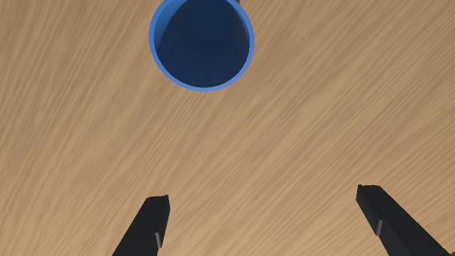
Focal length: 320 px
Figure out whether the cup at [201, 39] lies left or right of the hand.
left
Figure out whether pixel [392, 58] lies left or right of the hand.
right
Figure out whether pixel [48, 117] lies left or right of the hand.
left
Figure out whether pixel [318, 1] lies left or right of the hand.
right
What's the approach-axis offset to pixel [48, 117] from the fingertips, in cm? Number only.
19.7
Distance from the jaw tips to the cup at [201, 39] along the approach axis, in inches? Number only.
7.2
